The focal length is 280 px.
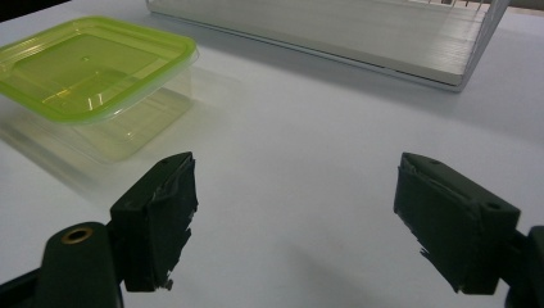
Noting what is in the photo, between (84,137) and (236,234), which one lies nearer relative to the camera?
(236,234)

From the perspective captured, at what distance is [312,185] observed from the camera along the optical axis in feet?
0.573

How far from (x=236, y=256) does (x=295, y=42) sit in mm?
223

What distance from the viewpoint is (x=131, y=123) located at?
0.224m

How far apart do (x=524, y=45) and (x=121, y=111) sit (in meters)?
0.367

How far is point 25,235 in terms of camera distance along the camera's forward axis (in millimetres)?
161

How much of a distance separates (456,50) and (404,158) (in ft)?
0.739

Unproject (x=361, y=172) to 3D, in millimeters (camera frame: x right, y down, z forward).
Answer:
(58, 12, 180)

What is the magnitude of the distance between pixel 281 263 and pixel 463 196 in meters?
0.097

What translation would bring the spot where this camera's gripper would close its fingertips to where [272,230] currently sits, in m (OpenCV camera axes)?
(-0.008, 0.036, 0.043)

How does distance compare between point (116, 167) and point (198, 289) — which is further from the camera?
point (116, 167)

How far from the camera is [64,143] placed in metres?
0.213

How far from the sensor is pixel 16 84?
206 mm

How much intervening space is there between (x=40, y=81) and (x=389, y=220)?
26.5cm

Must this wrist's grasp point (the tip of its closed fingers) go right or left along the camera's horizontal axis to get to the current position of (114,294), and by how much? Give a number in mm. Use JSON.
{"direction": "left", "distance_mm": 36}

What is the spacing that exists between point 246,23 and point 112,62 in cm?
15.4

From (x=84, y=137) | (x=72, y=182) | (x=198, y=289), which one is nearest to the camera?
(x=198, y=289)

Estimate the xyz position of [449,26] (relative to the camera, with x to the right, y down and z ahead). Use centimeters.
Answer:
(18.4, -13.2, 28.6)

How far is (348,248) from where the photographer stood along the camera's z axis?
146 mm

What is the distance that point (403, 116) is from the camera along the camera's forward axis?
214 mm

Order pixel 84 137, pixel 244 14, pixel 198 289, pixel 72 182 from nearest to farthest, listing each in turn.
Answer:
pixel 198 289, pixel 72 182, pixel 84 137, pixel 244 14

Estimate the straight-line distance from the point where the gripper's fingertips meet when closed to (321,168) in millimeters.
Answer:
75

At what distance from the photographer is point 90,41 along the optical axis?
0.240 metres

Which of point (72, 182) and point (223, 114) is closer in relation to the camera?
point (72, 182)

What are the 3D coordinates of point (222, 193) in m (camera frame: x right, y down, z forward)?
(-0.031, 0.025, 0.174)

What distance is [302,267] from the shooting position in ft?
0.462

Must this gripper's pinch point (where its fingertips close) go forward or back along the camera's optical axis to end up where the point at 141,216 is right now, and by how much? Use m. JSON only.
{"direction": "back", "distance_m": 0.049}
